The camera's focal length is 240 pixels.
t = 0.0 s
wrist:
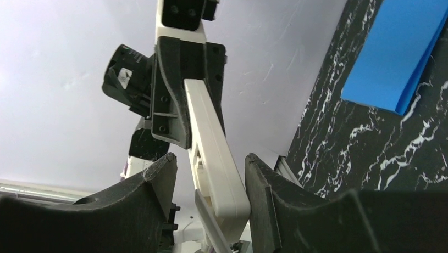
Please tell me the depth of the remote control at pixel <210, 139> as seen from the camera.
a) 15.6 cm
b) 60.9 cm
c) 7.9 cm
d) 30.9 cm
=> a
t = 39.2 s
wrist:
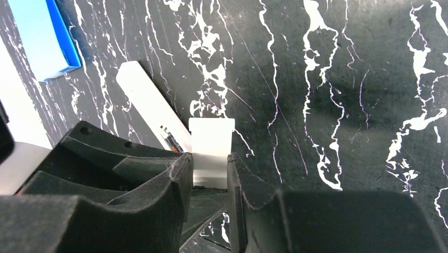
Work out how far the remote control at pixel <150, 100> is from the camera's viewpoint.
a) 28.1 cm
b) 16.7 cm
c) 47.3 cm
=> a
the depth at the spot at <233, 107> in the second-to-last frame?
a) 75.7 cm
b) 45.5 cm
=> a
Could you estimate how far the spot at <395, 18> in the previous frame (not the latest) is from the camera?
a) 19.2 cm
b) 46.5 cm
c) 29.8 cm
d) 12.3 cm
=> b
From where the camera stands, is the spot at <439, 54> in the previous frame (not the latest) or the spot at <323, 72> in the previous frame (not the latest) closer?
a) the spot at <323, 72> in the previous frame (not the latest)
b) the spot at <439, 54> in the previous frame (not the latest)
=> b
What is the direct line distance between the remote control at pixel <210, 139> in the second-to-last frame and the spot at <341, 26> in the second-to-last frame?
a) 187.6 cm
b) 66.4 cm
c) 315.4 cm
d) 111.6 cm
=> b
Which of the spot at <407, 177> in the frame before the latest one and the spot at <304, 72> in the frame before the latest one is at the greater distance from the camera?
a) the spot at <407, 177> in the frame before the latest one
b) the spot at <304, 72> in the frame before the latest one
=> b
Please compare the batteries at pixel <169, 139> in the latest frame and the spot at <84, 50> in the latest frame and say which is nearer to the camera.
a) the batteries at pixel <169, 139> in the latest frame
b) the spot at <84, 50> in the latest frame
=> a
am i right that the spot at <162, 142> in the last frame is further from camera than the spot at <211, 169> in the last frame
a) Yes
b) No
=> a
